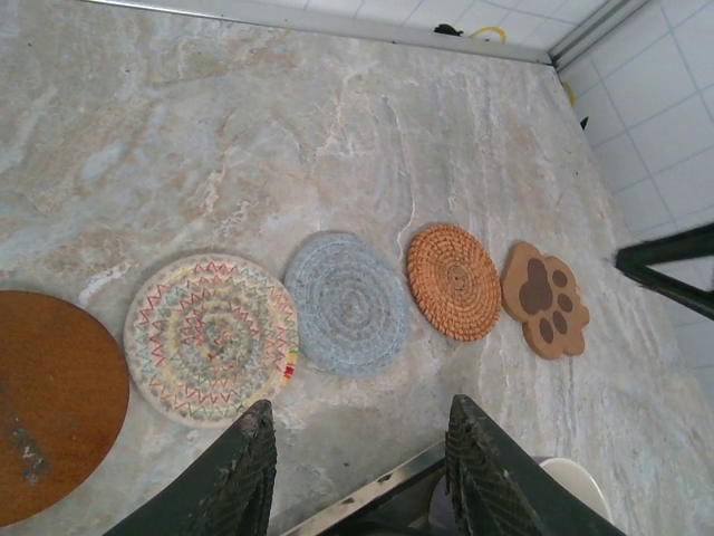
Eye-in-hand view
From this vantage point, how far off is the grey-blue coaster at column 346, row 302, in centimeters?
32.3 cm
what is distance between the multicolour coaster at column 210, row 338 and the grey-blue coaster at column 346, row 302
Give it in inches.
4.0 in
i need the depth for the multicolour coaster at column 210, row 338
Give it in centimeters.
26.6 cm
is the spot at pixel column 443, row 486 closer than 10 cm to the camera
No
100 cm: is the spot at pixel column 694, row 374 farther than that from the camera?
No
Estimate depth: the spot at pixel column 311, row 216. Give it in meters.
0.339 m
